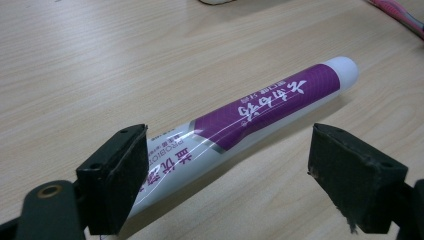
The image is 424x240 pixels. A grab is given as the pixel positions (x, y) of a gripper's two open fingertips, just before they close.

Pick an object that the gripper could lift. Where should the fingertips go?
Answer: [[231, 99], [276, 150]]

